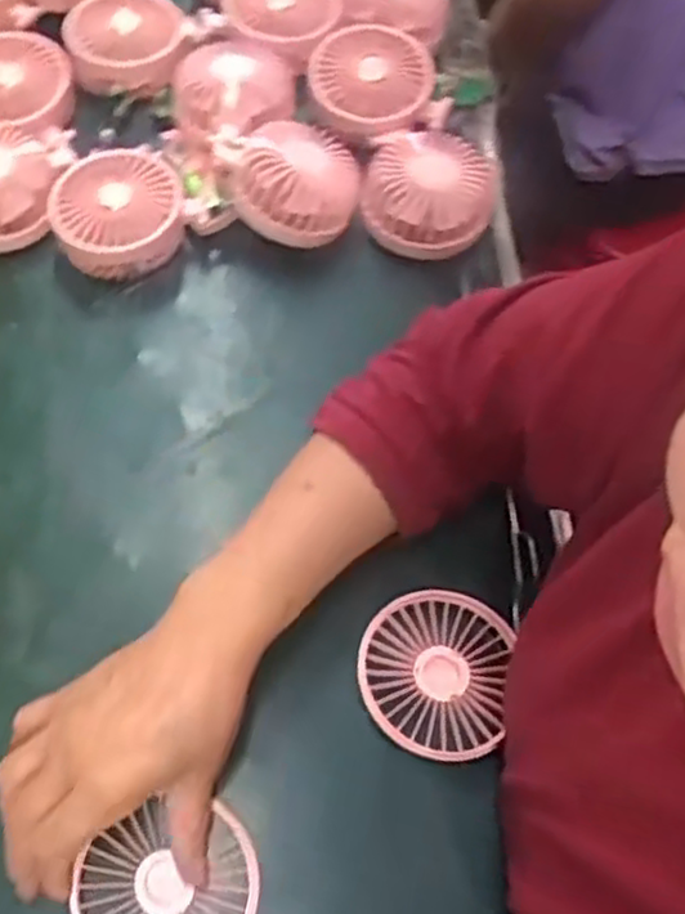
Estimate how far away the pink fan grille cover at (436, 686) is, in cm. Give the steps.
Edges: (436, 589), (436, 761)
Real size ≈ 9.3 cm
Size in pixels = 761 - 589 = 172 px
Focal length ≈ 860 px
Distance = focal length × real size / size in pixels = 860 × 9.3 / 172 = 46.5 cm
